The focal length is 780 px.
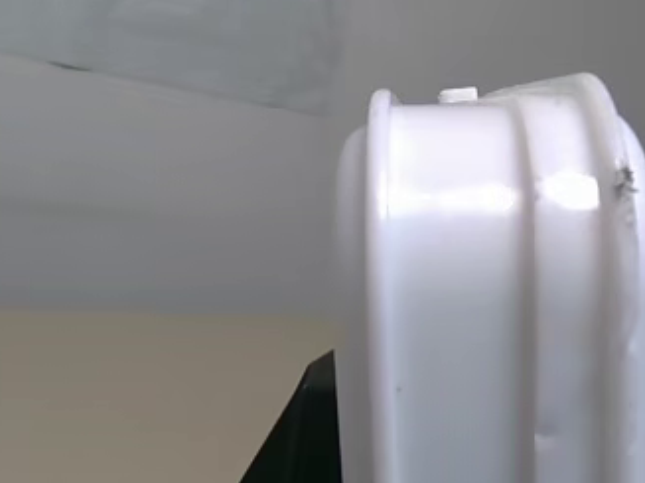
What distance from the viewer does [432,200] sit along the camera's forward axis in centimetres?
6.8

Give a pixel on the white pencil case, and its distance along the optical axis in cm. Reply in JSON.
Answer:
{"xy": [498, 347], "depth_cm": 6.4}

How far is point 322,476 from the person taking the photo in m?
0.084

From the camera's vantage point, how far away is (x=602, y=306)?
0.062 meters

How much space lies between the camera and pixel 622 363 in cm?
6.2

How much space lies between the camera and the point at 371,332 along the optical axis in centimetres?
6.6

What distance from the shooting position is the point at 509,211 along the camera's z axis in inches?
2.61

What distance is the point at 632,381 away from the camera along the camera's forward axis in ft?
0.203

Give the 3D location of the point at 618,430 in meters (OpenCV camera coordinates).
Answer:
(0.025, 0.016, 0.063)

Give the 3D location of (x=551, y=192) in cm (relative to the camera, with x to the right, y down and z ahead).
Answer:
(2.0, -0.4, 6.6)

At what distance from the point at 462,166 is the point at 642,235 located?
0.055 ft

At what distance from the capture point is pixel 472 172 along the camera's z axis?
0.227 ft
